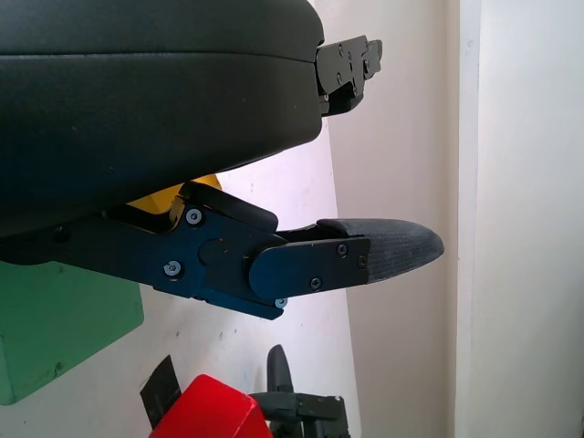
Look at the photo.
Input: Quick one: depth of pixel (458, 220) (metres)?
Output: 0.55 metres
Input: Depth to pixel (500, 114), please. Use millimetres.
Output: 559 millimetres
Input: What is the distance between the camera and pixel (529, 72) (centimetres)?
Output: 54 centimetres
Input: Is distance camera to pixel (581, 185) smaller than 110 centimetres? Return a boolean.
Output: true
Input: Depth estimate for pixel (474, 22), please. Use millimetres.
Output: 489 millimetres
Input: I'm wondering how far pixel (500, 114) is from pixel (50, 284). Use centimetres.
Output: 63 centimetres
